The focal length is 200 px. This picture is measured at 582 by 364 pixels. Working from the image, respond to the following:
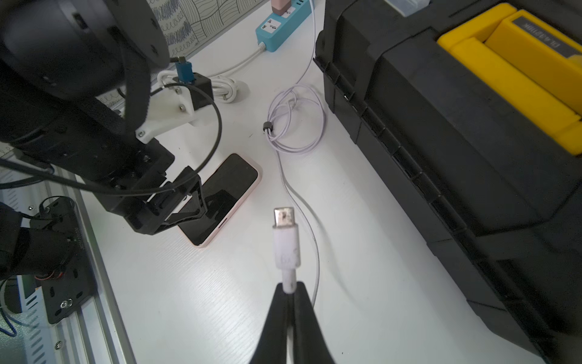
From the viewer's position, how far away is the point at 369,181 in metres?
0.331

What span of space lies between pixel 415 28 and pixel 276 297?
230 mm

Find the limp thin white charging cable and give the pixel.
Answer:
[286, 252]

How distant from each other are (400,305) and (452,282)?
0.074 meters

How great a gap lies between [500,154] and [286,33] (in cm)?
46.8

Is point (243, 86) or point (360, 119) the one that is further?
point (243, 86)

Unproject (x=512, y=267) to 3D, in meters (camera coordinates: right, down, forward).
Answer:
(0.182, 0.067, 0.165)

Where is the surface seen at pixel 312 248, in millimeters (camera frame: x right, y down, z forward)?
(37, 98, 307)

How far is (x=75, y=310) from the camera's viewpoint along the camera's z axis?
1.052 feet

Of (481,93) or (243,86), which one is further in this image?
(243,86)

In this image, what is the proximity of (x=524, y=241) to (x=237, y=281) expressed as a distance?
30.8cm

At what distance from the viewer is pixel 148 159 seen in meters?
0.194

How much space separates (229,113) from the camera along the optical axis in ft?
1.385

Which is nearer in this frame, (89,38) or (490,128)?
(89,38)

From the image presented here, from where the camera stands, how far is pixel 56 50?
4.42 inches

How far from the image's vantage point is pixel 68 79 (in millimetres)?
122

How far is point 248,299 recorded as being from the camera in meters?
0.294

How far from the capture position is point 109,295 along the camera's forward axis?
0.326 metres
